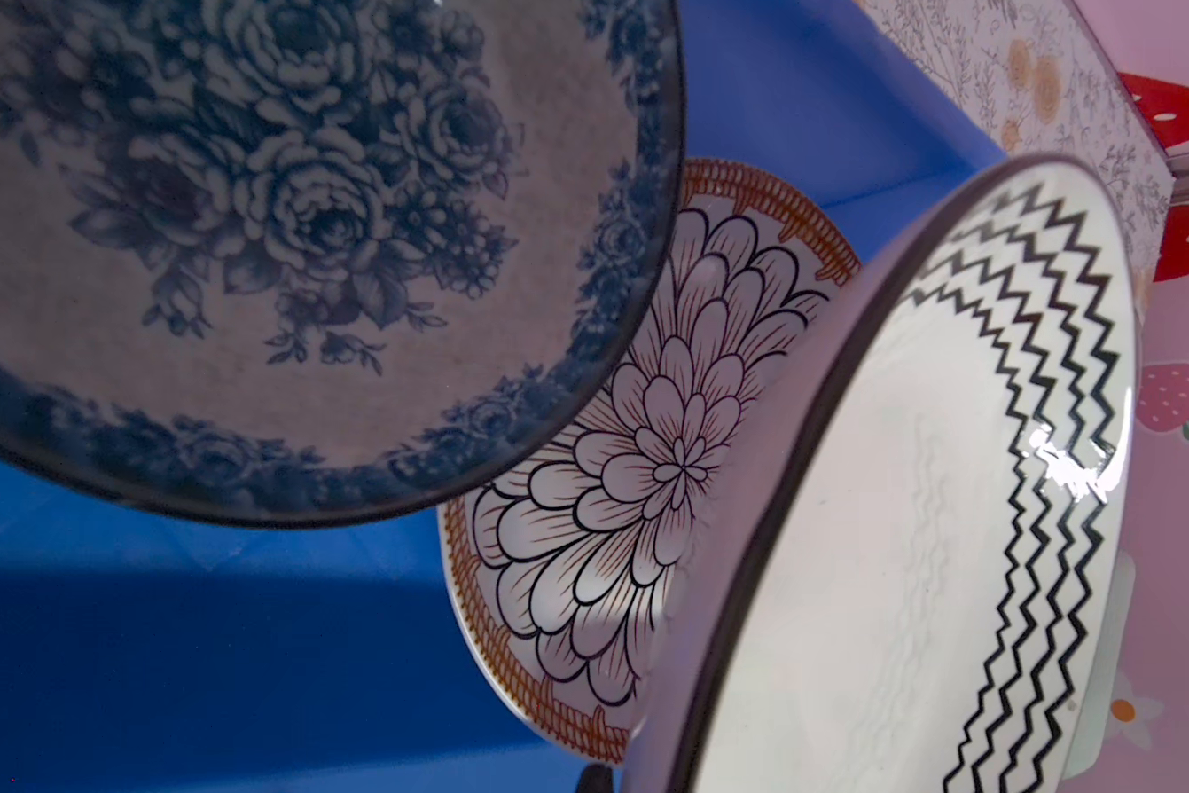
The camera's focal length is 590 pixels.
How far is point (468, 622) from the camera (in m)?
0.170
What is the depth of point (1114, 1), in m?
0.438
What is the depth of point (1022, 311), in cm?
14.8
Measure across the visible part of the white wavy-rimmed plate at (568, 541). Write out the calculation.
Physical size ≈ 18.2 cm
Opposite edges: (501, 694), (754, 168)
Apparent size = √((754 − 501)² + (694 − 168)²) = 584 px
